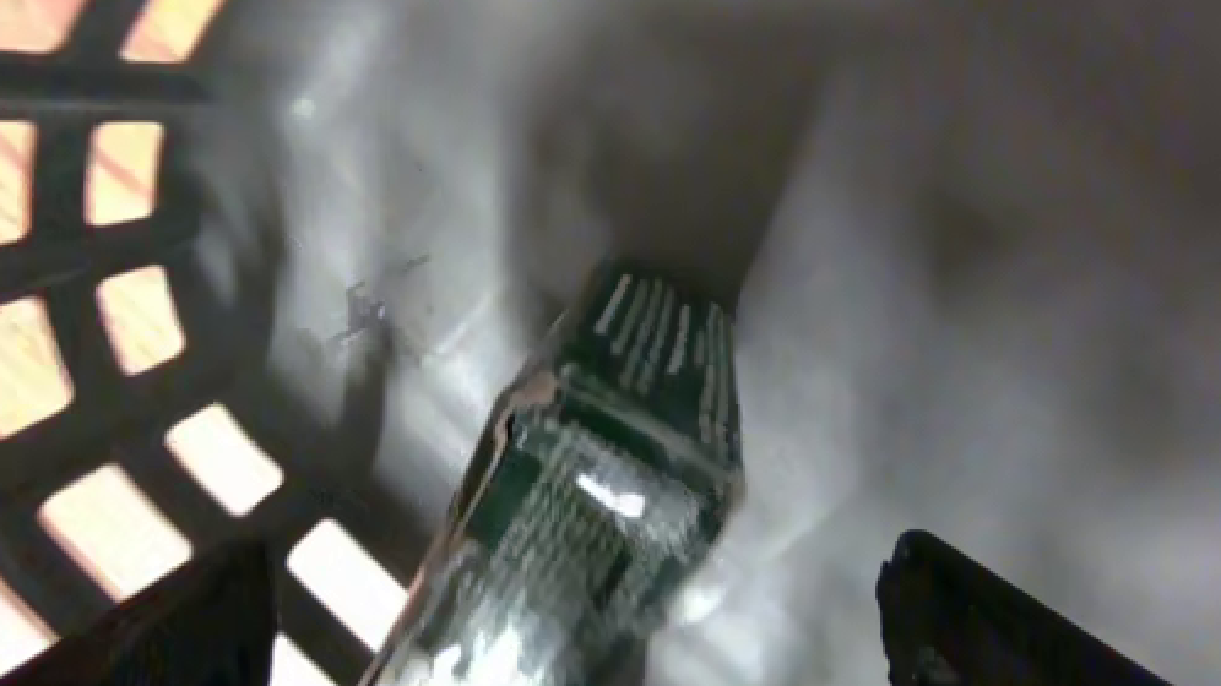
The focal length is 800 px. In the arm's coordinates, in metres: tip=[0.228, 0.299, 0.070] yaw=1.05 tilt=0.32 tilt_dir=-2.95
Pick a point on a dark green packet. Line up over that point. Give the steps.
Dark green packet: pixel (604, 471)
Spot straight below the gripper: (563, 578)
Gap right in the image ≈ 0.007 m
Gap up in the image ≈ 0.020 m
Image right, in the arm's axes = (cos(yaw), sin(yaw)) = (cos(1.05), sin(1.05)) = (0.498, 0.867)
Image up, in the arm's axes = (-sin(yaw), cos(yaw)) = (-0.867, 0.498)
Move = gap right * image right + gap up * image up = 0.007 * (0.498, 0.867) + 0.020 * (-0.867, 0.498) = (-0.014, 0.016) m
New position = tip + move = (0.228, 0.299) + (-0.014, 0.016) = (0.214, 0.315) m
Distance to move = sqrt((-0.014)^2 + 0.016^2) = 0.021 m
Already lined up (within 0.02 m)? 0.021 >= 0.02, so no
